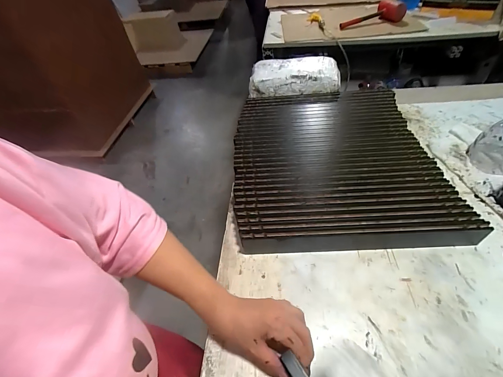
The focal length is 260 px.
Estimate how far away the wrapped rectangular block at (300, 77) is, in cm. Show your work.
Endpoints: (249, 81), (340, 74)
Actual span ≈ 25.9 cm
Span in pixels = √((340 - 249)² + (81 - 74)²) = 91 px
Distance from the camera = focal length · actual span / span in pixels = 260 · 25.9 / 91 = 74.0 cm
